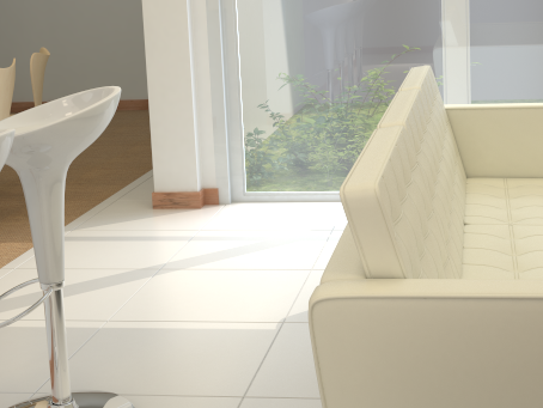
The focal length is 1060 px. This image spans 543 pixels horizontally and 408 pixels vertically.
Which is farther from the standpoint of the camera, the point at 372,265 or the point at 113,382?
the point at 113,382

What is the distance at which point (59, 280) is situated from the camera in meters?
3.17

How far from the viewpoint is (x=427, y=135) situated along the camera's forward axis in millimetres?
3311

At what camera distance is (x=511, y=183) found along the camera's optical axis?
4252 mm

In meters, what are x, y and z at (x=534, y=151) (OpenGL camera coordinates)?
(1.08, 0.21, -4.28)

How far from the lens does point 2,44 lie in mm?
10529

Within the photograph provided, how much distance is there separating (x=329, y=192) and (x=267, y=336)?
2208mm

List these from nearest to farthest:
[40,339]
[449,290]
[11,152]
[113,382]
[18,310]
[449,290] < [11,152] < [113,382] < [40,339] < [18,310]

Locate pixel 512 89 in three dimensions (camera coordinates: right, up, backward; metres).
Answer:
(1.32, 0.63, -5.73)

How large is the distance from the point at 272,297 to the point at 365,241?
7.76 ft

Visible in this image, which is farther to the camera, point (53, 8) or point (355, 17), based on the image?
point (53, 8)

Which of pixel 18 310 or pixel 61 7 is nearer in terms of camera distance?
pixel 18 310

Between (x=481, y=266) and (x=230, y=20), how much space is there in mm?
3178

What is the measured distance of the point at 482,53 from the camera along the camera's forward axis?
5717mm

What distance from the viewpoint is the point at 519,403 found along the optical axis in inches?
77.5

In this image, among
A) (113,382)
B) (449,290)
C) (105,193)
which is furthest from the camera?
(105,193)

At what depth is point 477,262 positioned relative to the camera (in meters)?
3.16

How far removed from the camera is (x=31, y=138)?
2.89 m

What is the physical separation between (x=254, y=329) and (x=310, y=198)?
2125 mm

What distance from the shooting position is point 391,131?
8.78 feet

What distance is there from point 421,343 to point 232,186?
13.8 ft

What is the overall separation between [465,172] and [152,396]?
1.65 m

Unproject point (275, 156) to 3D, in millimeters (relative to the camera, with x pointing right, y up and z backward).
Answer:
(25, 276, -6076)
